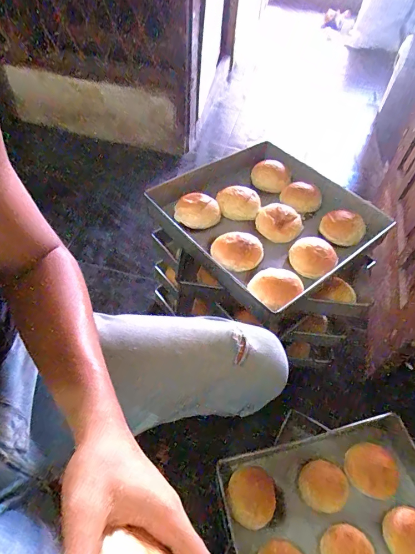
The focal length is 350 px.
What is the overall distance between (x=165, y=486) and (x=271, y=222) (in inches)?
24.36

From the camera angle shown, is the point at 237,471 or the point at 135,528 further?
the point at 237,471

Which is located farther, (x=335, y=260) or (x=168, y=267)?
(x=168, y=267)

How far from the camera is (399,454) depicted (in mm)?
788

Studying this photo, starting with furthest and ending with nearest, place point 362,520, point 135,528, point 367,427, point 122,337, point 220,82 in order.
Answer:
point 220,82 → point 367,427 → point 362,520 → point 122,337 → point 135,528

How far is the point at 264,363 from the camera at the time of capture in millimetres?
521

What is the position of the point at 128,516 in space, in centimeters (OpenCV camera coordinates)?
(-5.6, 16.9, 24.5)

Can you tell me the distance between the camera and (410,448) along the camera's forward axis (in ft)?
2.575

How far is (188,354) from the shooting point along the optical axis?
19.14 inches

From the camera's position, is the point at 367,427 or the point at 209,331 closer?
the point at 209,331

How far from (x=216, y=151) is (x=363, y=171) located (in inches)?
28.64

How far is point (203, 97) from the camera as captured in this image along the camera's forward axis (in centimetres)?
195.3

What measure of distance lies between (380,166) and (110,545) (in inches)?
66.68

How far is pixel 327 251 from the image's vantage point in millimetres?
729

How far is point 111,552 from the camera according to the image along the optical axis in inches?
9.05

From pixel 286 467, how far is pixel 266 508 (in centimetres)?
9.0

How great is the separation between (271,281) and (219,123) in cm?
157.0

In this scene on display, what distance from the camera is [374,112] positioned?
90.95 inches

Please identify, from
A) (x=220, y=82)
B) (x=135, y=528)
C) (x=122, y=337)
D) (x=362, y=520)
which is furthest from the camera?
(x=220, y=82)

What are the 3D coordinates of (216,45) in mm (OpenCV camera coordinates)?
(50, -1352, 2031)

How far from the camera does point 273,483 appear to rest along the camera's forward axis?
2.283ft

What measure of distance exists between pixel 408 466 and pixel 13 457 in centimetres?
80.0

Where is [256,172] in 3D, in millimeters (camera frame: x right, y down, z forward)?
(130, -277, 919)
